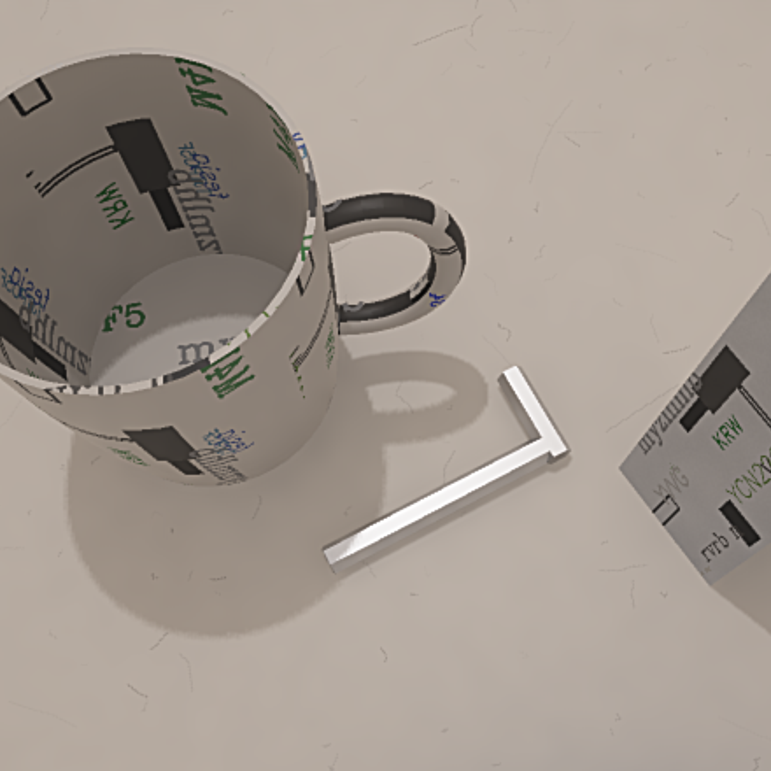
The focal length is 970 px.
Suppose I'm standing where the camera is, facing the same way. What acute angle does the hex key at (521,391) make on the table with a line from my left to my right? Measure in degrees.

27

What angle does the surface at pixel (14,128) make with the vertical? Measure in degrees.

0

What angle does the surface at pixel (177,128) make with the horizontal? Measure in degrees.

88

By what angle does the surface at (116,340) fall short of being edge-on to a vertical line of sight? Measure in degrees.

90

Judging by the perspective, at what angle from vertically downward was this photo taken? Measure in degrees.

22

